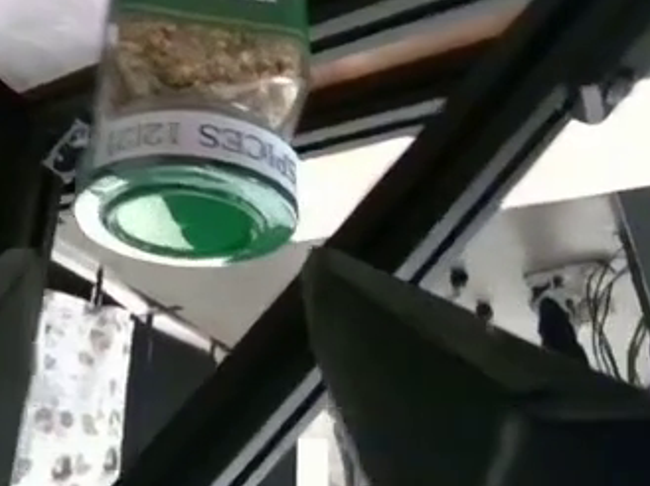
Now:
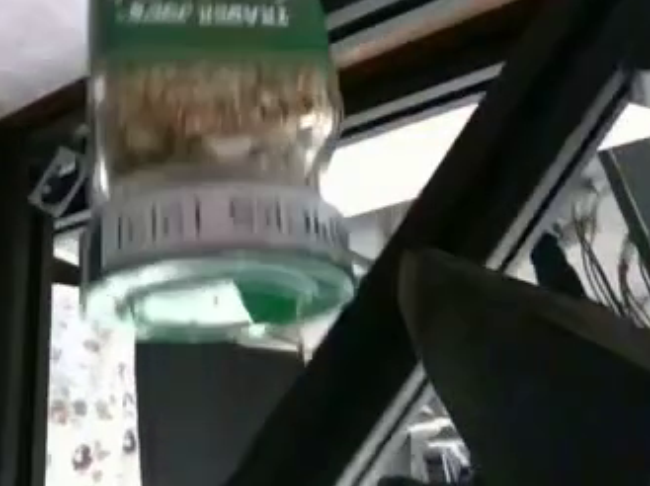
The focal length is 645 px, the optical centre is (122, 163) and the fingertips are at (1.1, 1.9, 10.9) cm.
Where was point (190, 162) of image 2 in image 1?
[176, 99]
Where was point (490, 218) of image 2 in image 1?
[412, 225]
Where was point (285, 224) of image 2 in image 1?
[249, 149]
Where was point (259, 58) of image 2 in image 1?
[246, 25]
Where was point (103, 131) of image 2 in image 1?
[109, 72]
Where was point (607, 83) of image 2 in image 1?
[549, 95]
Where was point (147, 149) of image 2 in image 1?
[142, 85]
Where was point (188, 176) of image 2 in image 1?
[172, 106]
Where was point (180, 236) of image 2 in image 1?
[159, 146]
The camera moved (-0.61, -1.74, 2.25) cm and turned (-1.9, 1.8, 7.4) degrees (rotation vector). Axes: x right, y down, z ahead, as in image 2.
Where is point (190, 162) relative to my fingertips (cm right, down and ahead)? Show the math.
Match in image 1: (176, 99)
Lens distortion: small
Without the rotation = (176, 99) rotated by (1.9, -1.8, -7.4) degrees = (146, 72)
Parallax in y = 72 - 162 = -90 px
Pixels from centre = 72 - 163 = -91 px
Depth = (focal length · move down - pixels from centre · move ahead) / parallax = (645 · (-1.74) - (-91) · 2.25) / (-90) = (-1122.3 - (-204.75)) / (-90) = -917.55 / (-90) = 10.2 cm
Right of the camera = (x - centre x) · depth / focal length = (190 - 122) · 10.2 / 645 = 1.1 cm
Down from the camera = (y - centre y) · depth / focal length = (162 - 163) · 10.2 / 645 = 0.0 cm
Offset = (right, down, depth) - fingertips = (1.1, 0.0, 10.2) - (1.1, 1.9, 10.9) = (0.0, -1.9, -0.7) cm
Between the fingers? no
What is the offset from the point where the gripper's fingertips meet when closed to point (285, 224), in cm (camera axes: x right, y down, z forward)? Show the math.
Match in image 1: (249, 149)
Lens distortion: small
Without the rotation = (249, 149) rotated by (1.9, -1.8, -7.4) degrees = (224, 113)
Parallax in y = 113 - 224 = -111 px
Pixels from centre = 113 - 163 = -50 px
Depth = (focal length · move down - pixels from centre · move ahead) / parallax = (645 · (-1.74) - (-50) · 2.25) / (-111) = (-1122.3 - (-112.5)) / (-111) = -1009.8 / (-111) = 9.1 cm
Right of the camera = (x - centre x) · depth / focal length = (285 - 122) · 9.1 / 645 = 2.3 cm
Down from the camera = (y - centre y) · depth / focal length = (224 - 163) · 9.1 / 645 = 0.9 cm
Offset = (right, down, depth) - fingertips = (2.3, 0.9, 9.1) - (1.1, 1.9, 10.9) = (1.2, -1.0, -1.8) cm
Between the fingers? maybe
